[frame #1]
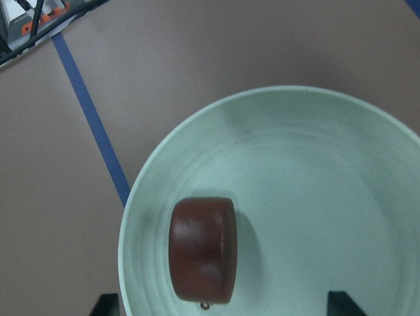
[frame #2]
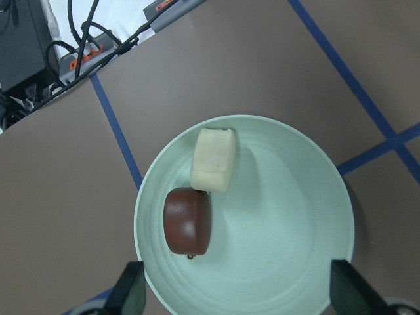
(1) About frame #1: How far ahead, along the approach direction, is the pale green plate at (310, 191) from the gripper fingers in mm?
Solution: 63 millimeters
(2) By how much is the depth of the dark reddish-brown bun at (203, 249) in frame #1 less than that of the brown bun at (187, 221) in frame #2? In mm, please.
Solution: 80 millimeters
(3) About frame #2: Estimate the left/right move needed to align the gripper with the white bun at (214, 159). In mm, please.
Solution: left by 10 millimeters
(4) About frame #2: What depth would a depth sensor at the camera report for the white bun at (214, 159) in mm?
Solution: 267 millimeters
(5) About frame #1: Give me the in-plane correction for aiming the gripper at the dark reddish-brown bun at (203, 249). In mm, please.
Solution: left by 7 millimeters, then up by 16 millimeters
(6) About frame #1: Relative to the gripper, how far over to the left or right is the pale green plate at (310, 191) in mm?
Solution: right by 62 millimeters
